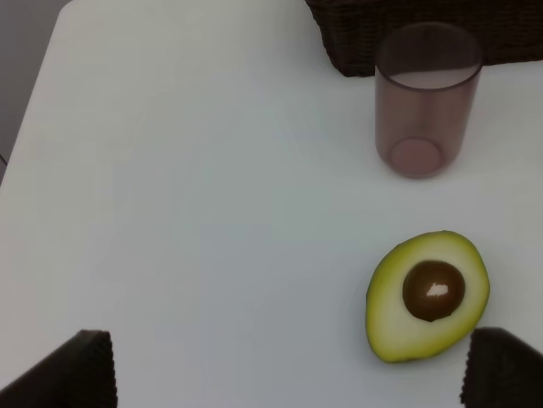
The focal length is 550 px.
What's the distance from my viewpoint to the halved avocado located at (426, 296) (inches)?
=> 11.4 inches
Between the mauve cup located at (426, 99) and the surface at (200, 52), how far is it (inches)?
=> 9.4 inches
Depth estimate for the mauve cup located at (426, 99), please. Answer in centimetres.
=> 31.7 centimetres
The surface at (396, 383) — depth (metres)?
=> 0.309 metres
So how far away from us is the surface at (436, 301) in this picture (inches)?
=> 11.3 inches
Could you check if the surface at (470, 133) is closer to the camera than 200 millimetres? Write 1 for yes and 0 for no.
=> 0
